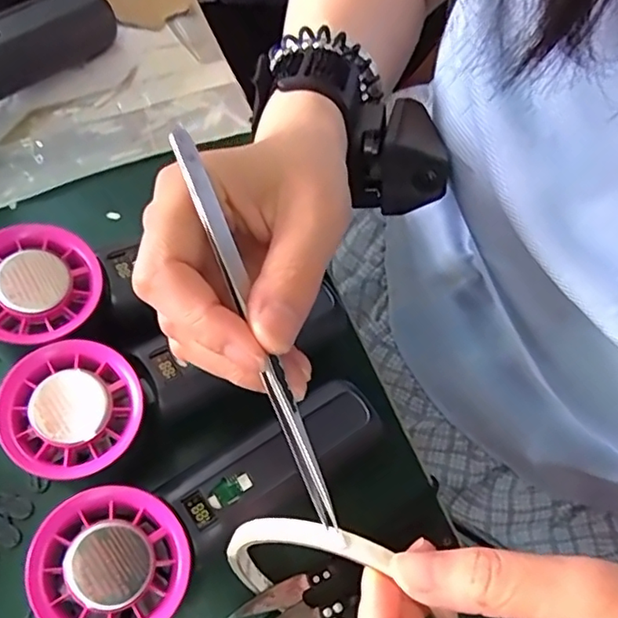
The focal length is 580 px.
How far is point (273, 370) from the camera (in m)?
0.18
